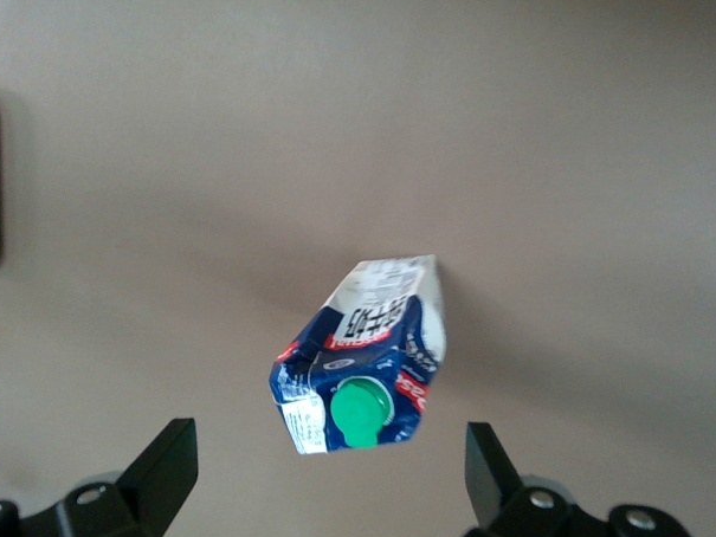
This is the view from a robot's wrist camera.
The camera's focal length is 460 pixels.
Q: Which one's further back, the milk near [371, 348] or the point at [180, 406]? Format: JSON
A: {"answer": "point at [180, 406]"}
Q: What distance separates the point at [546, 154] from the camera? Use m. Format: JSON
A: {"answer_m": 0.364}
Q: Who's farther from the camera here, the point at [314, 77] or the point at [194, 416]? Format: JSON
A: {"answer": "point at [194, 416]"}
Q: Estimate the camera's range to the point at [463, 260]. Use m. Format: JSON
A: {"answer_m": 0.402}
